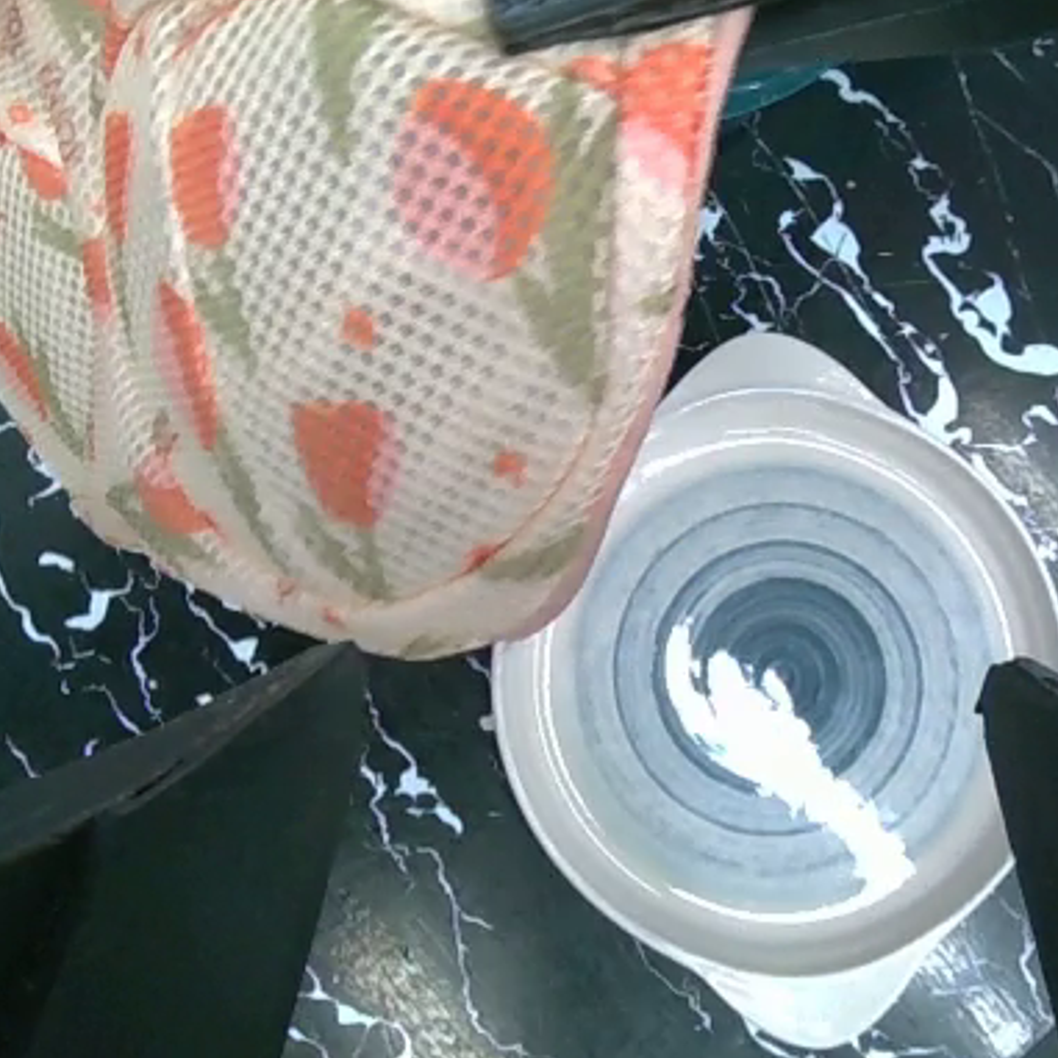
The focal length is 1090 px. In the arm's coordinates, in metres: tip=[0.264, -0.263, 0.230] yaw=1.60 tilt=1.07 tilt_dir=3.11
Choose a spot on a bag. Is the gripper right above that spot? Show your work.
Bag: pixel (315, 270)
Going straight down, the gripper lands at: (600, 727)
Offset right in the picture ~ -0.051 m
Offset up in the picture ~ 0.055 m
Picture right, in the arm's axes = (cos(yaw), sin(yaw)) = (cos(1.60), sin(1.60)) = (-0.029, 1.000)
Picture up, in the arm's axes = (-sin(yaw), cos(yaw)) = (-1.000, -0.029)
Move = offset right * picture right + offset up * picture up = -0.051 * (-0.029, 1.000) + 0.055 * (-1.000, -0.029) = (-0.054, -0.053) m
New position = tip + move = (0.264, -0.263) + (-0.054, -0.053) = (0.210, -0.316) m
Distance to move = sqrt((-0.054)**2 + (-0.053)**2) = 0.076 m
Lined up (within 0.02 m)? 0.076 >= 0.02, so no
